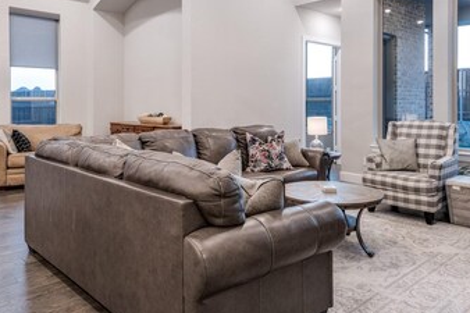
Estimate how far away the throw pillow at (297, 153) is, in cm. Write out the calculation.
Edges: (289, 140), (301, 167)
Physical size: about 35.9 cm
Apparent size = sqrt((301 - 289)^2 + (167 - 140)^2) = 30 px
Focal length: about 410 px
Distance from the camera = focal length * physical size / apparent size = 410 * 35.9 / 30 = 490.6 cm
